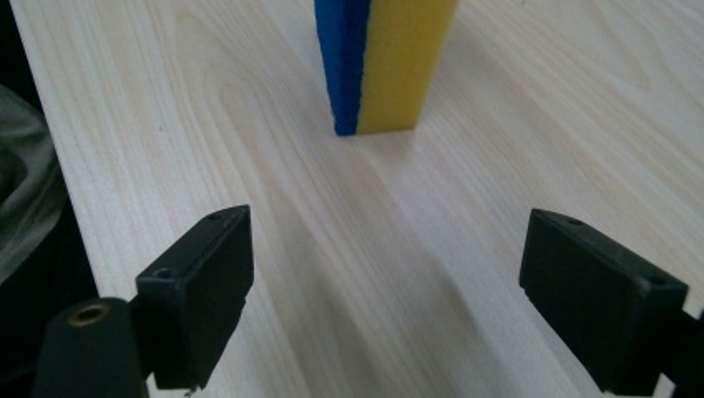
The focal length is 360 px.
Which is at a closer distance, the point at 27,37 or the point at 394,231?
the point at 394,231

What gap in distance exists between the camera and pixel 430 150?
149 millimetres

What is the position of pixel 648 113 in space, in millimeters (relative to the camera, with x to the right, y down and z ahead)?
(132, -38, 159)

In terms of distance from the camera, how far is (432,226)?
0.447 feet

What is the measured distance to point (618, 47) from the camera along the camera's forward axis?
0.569 feet

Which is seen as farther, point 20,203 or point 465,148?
point 20,203

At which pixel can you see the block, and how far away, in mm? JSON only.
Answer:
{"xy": [382, 57], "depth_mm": 112}

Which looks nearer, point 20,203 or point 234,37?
point 234,37

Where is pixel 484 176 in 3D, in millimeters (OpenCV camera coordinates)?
(53, -9, 145)

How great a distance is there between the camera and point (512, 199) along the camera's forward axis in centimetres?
14.1

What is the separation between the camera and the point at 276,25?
0.173m

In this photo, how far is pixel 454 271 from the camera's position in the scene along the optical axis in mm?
130

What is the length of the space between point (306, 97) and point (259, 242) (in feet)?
0.220

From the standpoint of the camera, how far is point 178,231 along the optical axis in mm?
133

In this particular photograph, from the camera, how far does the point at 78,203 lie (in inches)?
5.34

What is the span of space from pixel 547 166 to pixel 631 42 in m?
0.089

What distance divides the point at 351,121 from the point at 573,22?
0.428 feet

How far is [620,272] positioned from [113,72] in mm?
194
